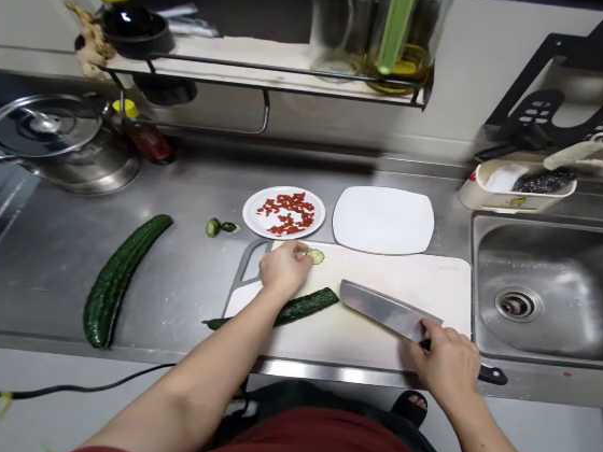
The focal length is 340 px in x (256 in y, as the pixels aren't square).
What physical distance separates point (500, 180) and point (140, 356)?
28.44 inches

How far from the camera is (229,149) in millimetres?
771

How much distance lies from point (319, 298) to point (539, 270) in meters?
0.596

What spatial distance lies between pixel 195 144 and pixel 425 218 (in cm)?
50.4

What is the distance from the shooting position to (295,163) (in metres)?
0.749

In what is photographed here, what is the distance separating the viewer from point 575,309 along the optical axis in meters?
0.688

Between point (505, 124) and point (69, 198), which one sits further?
point (69, 198)

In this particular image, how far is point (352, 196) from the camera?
64.1cm

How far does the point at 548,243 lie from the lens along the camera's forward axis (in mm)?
751

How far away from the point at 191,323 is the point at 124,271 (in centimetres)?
15.6

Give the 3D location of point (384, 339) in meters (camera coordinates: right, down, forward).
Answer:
(0.128, 0.233, 0.487)

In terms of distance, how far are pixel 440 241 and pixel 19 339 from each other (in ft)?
2.334

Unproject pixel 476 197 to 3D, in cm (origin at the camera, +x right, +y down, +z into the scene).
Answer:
(32.6, -6.8, 62.8)

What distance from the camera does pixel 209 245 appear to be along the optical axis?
24.61 inches

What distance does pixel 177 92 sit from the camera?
0.520m

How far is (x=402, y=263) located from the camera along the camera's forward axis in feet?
1.859

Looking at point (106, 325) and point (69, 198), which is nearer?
point (106, 325)

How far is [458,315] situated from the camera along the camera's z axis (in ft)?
1.654

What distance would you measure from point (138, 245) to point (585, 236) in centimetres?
88.2

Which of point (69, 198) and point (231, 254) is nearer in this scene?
point (231, 254)

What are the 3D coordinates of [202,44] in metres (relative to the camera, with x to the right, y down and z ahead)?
(-0.113, -0.279, 0.486)
